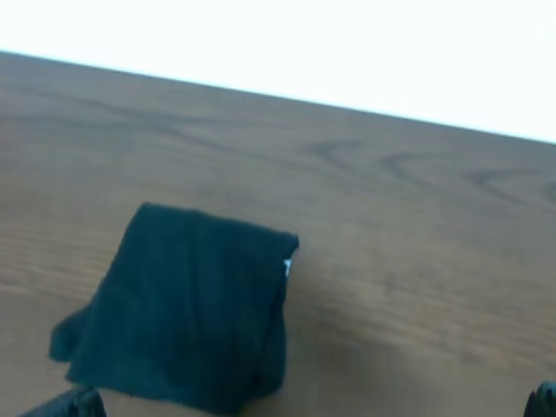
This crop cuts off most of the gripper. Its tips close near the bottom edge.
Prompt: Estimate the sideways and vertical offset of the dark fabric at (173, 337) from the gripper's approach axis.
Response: Left 4.4 inches, down 5.7 inches

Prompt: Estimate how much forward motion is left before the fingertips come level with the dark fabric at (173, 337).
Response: Approximately 8.4 inches

